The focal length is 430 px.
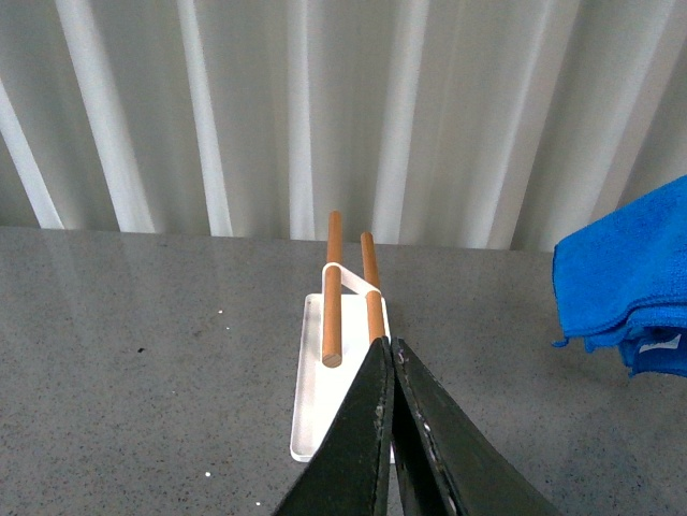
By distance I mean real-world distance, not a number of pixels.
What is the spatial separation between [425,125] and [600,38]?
254 millimetres

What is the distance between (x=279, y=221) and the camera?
779 millimetres

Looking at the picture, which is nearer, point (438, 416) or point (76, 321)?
point (438, 416)

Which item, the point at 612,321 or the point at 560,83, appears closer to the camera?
the point at 612,321

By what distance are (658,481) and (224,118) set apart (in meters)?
0.663

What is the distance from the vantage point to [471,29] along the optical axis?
0.574 meters

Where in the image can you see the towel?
(627, 290)

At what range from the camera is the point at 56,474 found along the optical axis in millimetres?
364

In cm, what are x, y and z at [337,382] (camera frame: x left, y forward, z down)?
(0.7, 45.9, 12.5)

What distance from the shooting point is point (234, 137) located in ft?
2.147

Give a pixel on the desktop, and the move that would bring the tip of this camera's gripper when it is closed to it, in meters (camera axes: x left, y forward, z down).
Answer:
(130, 387), offset (0.233, 0.347, 0.108)

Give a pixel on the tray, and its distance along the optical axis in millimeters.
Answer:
[306, 387], 453 millimeters

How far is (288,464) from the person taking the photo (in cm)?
37.8

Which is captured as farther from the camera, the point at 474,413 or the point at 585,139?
the point at 585,139

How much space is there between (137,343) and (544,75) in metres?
0.629

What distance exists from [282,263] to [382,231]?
18.6 centimetres

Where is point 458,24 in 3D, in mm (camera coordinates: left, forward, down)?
(-153, 564, -319)

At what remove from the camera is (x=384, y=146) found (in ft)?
2.170

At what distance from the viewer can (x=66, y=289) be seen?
59.5 cm

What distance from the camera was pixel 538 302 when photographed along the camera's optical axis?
0.611m
